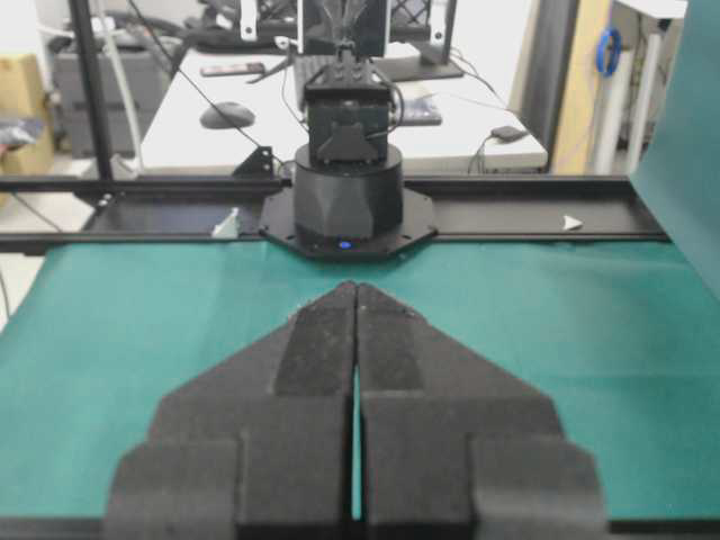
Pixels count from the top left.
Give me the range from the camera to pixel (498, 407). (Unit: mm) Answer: 92 millimeters.
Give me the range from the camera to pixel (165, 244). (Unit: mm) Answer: 820 millimeters.
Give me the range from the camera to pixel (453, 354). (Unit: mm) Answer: 110 millimeters.
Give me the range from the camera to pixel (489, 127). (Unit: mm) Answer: 1206 millimeters.
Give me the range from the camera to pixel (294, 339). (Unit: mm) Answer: 118 millimeters.
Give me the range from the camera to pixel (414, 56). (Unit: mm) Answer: 1591 millimeters.
